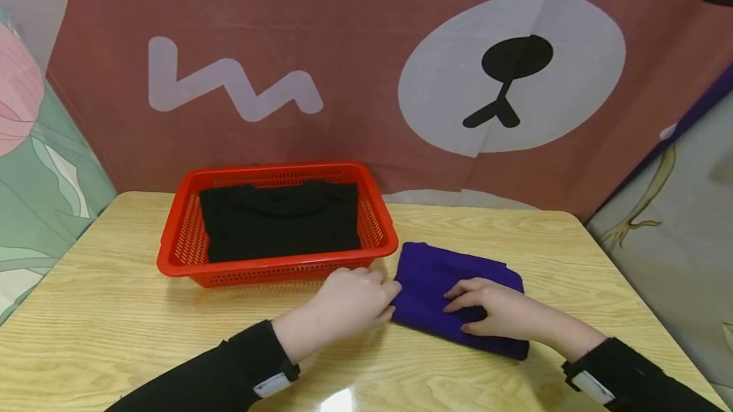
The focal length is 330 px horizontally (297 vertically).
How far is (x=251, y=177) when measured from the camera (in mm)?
620

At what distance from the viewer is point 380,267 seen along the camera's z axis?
0.587 meters

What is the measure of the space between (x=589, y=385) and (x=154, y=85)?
0.729 meters

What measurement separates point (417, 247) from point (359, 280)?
0.722 feet

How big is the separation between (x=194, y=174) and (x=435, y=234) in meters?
0.478

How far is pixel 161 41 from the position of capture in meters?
0.460

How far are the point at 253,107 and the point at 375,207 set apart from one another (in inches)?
11.02

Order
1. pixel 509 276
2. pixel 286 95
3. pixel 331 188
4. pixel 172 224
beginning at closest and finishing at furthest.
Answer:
1. pixel 172 224
2. pixel 286 95
3. pixel 509 276
4. pixel 331 188

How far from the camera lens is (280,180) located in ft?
2.100

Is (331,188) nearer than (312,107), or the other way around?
(312,107)

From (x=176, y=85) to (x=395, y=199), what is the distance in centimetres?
48.2

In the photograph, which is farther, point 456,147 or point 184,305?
point 456,147

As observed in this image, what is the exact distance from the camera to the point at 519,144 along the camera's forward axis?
62.4 cm

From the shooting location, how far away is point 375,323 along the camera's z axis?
39.1 cm

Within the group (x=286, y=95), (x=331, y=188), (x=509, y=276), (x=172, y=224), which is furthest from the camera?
(x=331, y=188)

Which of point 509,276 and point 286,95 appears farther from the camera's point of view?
point 509,276

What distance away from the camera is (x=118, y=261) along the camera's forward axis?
54.1 centimetres

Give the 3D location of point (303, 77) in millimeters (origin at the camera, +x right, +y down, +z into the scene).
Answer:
(-101, -228, 518)

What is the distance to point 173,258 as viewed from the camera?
44.6 centimetres

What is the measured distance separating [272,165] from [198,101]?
0.177 meters

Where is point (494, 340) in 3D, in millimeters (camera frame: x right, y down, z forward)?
(182, 214, 496)

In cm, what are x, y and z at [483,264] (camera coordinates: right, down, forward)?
(20.4, 11.4, 60.7)

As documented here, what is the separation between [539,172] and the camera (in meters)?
0.677
